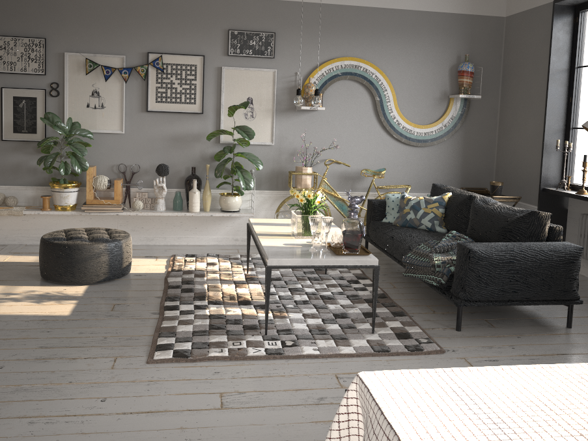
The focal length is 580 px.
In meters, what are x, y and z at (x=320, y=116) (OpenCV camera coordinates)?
(0.29, -1.13, 6.20)

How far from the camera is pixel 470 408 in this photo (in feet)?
4.05

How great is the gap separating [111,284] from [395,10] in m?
4.07

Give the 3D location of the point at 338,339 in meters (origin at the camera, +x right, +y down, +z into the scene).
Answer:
(0.28, 0.73, 3.66)

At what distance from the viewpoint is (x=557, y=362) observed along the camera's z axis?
11.4 feet

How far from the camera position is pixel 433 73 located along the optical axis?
6.32 meters

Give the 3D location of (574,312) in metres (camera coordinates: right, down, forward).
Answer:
(2.11, 0.69, 4.40)

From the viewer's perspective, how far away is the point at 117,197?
18.9 ft

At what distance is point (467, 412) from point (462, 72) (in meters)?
5.59

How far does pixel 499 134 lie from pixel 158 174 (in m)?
3.82

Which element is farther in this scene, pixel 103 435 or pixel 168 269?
pixel 168 269

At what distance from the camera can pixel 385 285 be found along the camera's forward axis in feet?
16.2

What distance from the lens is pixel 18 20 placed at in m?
5.55

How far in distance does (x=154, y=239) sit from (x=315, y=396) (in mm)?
3615

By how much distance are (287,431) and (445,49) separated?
4.94 meters

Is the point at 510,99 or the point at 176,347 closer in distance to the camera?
the point at 176,347

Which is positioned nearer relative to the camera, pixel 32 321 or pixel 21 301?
pixel 32 321

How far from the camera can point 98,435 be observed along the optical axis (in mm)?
2539

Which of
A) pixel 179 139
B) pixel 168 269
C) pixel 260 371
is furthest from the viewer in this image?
pixel 179 139

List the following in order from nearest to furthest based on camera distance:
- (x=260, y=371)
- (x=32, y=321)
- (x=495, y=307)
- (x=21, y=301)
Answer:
(x=260, y=371) < (x=32, y=321) < (x=21, y=301) < (x=495, y=307)

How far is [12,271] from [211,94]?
8.29 ft

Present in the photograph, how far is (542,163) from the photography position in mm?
5651

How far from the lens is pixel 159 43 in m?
5.80
